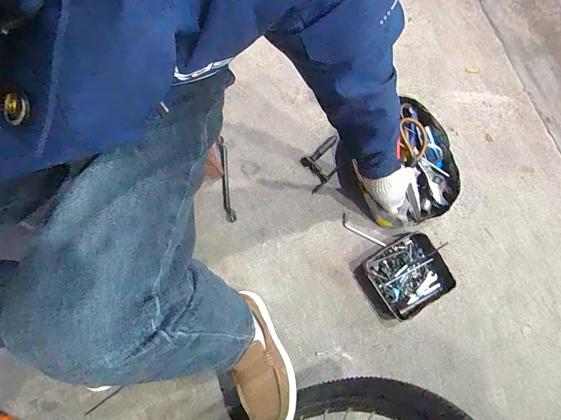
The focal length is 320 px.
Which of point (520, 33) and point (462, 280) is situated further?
point (520, 33)

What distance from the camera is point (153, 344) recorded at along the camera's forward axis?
0.927ft

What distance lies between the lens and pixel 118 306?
0.265 meters

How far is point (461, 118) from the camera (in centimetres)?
81.0

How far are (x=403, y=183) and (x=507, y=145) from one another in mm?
337

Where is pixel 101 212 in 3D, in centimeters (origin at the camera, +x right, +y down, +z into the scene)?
(-14.7, 0.2, 28.2)

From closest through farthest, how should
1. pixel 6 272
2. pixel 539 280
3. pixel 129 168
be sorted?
pixel 129 168 < pixel 6 272 < pixel 539 280

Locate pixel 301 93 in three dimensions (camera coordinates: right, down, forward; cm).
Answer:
(5.9, -30.8, 85.7)

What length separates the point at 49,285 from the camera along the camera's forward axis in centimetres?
25.7

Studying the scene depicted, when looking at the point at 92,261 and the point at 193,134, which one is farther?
the point at 193,134

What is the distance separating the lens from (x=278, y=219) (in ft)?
2.596

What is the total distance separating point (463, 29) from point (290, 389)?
1.012 m

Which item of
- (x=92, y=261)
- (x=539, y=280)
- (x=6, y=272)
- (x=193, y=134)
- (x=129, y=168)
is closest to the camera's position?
(x=92, y=261)

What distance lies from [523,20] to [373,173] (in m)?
0.730

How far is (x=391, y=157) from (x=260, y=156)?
36.6 cm

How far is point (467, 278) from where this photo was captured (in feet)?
2.362

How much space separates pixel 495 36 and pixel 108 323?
1.113m

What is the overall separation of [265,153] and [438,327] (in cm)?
58.3

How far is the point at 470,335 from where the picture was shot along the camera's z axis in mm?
689

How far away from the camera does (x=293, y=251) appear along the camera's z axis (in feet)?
2.529

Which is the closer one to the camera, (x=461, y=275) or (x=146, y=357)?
(x=146, y=357)

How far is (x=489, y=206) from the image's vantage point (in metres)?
0.750

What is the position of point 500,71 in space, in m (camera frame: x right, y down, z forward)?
(0.602, -0.377, 0.836)
